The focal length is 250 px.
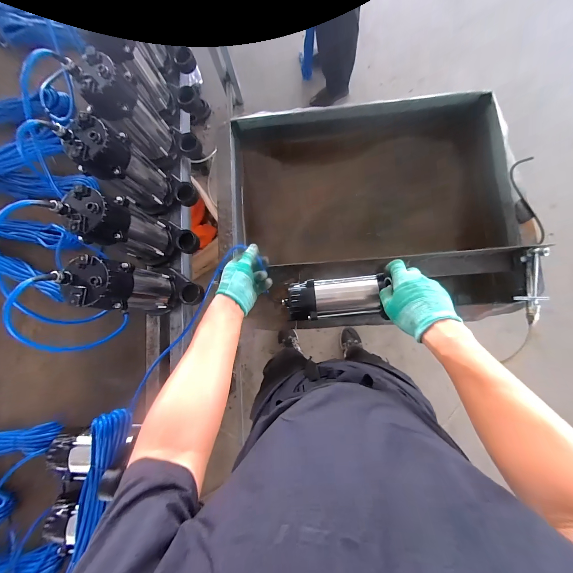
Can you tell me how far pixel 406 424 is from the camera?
30.1cm

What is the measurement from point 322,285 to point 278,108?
1613mm

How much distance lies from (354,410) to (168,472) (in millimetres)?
231

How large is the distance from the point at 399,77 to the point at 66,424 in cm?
213.9

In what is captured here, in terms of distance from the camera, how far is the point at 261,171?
31.37 inches

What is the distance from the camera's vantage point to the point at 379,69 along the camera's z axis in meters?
1.443

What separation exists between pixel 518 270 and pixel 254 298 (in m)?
0.598

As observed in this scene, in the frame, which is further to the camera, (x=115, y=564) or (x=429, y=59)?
(x=429, y=59)

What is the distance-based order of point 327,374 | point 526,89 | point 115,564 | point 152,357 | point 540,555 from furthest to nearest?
point 526,89, point 152,357, point 327,374, point 115,564, point 540,555

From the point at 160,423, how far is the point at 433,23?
2.304 m

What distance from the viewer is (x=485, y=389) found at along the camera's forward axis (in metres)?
0.311

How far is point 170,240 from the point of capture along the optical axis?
615 mm

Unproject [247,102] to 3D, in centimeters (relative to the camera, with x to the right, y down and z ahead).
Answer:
(-25.5, -119.9, 160.6)

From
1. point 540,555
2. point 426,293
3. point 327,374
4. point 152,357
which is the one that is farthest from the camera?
point 152,357

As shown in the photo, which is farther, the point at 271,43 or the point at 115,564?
the point at 271,43

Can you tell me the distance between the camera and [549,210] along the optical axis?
1429mm

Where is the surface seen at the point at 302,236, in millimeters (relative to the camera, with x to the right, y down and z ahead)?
(57, -182, 891)

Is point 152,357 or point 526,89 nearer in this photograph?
point 152,357

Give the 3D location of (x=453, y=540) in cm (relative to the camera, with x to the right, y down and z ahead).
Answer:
(11.1, 16.9, 16.4)

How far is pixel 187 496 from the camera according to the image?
26.0 cm

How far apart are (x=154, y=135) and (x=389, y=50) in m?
1.601

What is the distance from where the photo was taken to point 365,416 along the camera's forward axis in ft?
0.988

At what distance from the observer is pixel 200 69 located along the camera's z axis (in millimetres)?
1433
